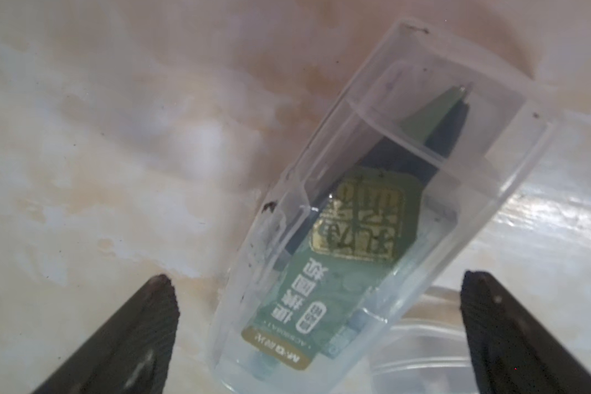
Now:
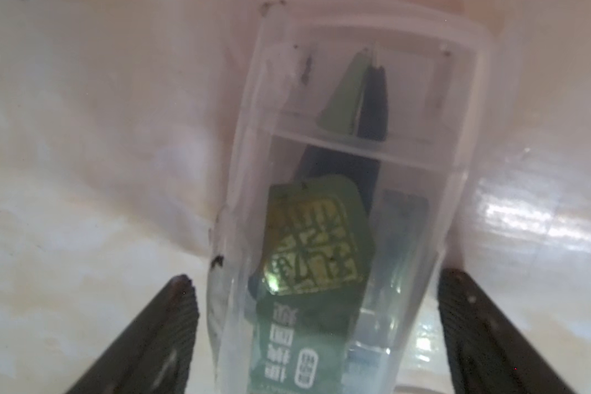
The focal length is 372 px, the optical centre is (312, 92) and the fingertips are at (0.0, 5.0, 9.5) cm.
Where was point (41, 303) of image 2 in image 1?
[99, 200]
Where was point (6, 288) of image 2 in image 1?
[66, 184]
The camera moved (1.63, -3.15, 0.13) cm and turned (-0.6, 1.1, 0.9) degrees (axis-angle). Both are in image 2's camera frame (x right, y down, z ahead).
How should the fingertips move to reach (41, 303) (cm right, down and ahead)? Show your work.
Match in image 1: (99, 200)
Lens distortion: small
Without the rotation = (99, 200) rotated by (0.6, -1.1, -0.9) degrees = (92, 200)
Shift in y = 200 - 303 = -103 px
Pixels from centre = 200 - 92 = 108 px
Depth = (focal length * move down - pixels from centre * move ahead) / shift = (372 * (-3.15) - 108 * 0.13) / (-103) = (-1171.8 - 14.04) / (-103) = -1185.84 / (-103) = 11.5 cm
Right of the camera: about -8.4 cm
Down from the camera: about 6.1 cm
Offset = (right, down, depth) - fingertips = (-8.4, 6.1, 11.5) - (0.0, 5.0, 9.5) = (-8.4, 1.1, 2.0) cm
If I closed now, would that point be between the fingertips? no
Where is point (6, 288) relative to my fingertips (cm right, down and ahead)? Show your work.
Match in image 1: (66, 184)
Lens distortion: small
Without the rotation = (66, 184) rotated by (0.6, -1.1, -0.9) degrees = (58, 185)
Shift in y = 185 - 288 = -103 px
Pixels from centre = 185 - 92 = 93 px
Depth = (focal length * move down - pixels from centre * move ahead) / shift = (372 * (-3.15) - 93 * 0.13) / (-103) = (-1171.8 - 12.09) / (-103) = -1183.89 / (-103) = 11.5 cm
Right of the camera: about -9.5 cm
Down from the camera: about 5.7 cm
Offset = (right, down, depth) - fingertips = (-9.5, 5.7, 11.5) - (0.0, 5.0, 9.5) = (-9.5, 0.7, 2.0) cm
If I closed now, would that point be between the fingertips? no
